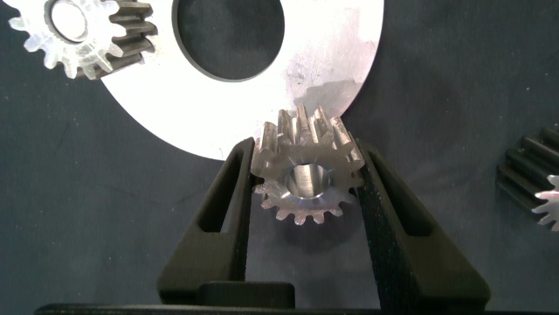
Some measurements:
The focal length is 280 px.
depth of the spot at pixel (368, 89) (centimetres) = 14.5
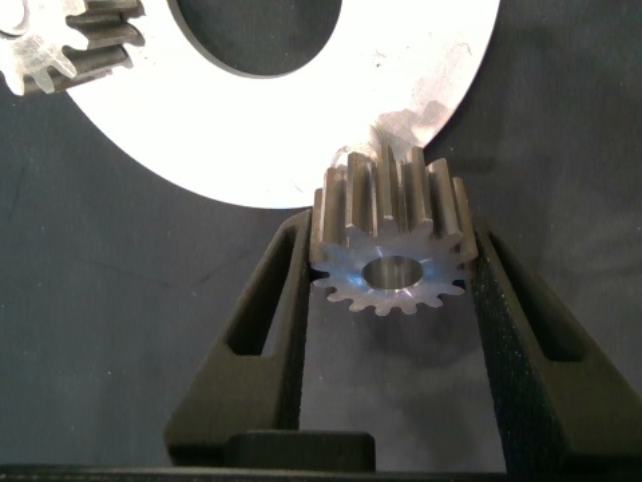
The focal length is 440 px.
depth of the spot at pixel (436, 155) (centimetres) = 14.7
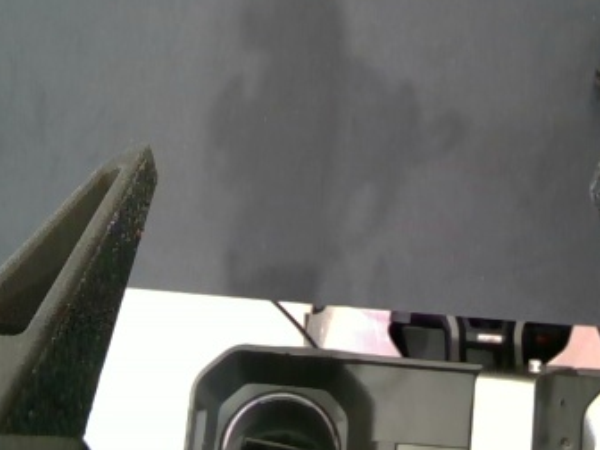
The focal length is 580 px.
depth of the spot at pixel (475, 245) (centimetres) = 39.9
